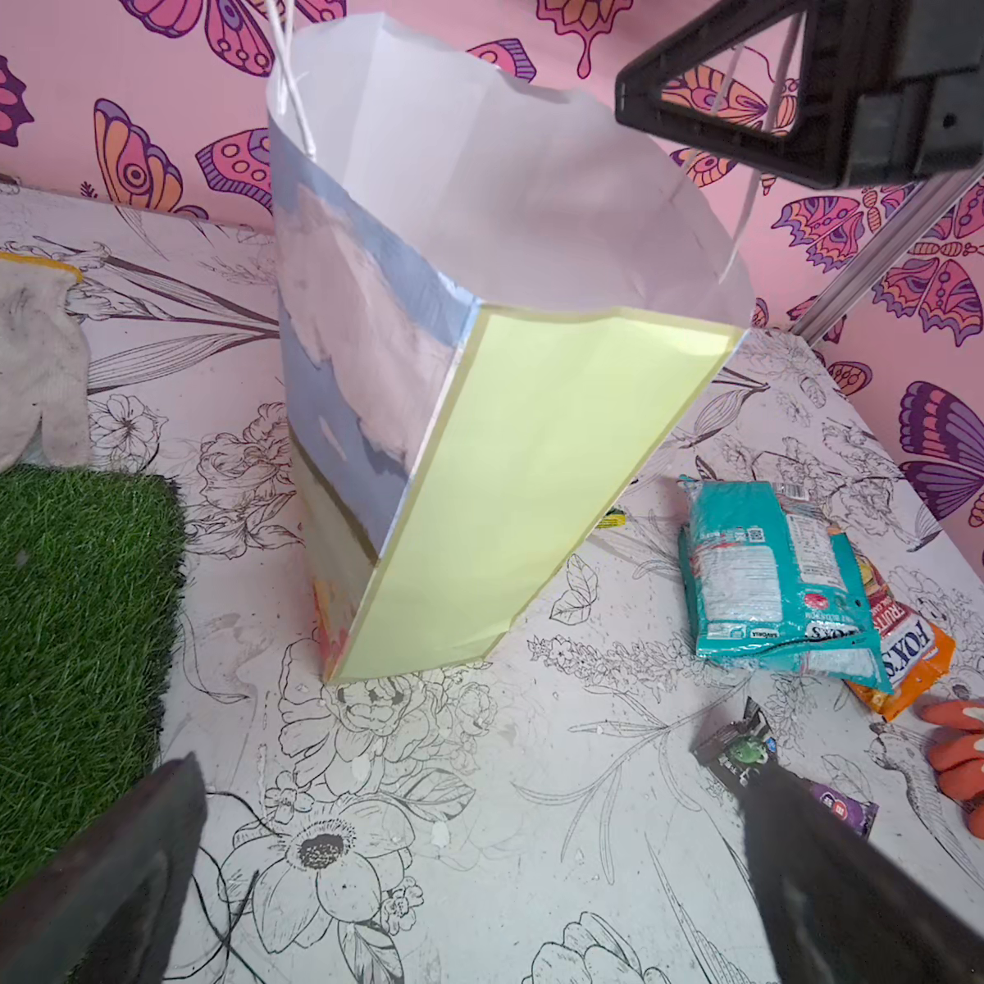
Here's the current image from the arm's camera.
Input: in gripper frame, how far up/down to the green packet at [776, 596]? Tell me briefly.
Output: Move the gripper 18.7 cm down.
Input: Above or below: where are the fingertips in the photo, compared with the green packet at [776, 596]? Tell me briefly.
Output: In the photo, the fingertips are below the green packet at [776, 596].
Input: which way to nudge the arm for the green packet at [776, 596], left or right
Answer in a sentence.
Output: To bring the tool in line with the green packet at [776, 596], nudge it right.
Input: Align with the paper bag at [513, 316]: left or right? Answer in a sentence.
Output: For alignment with the paper bag at [513, 316], the direction of travel is right.
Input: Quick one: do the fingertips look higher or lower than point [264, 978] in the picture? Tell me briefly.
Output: In the picture, the fingertips appear higher than point [264, 978].
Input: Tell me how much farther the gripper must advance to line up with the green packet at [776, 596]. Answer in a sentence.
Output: In the pointing direction, the distance still to close between the jaws and the green packet at [776, 596] is 29.0 cm.
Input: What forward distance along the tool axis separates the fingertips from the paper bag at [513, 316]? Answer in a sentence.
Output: Looking down the gripper's axis, the fingertips are behind the paper bag at [513, 316] by 10.4 cm.
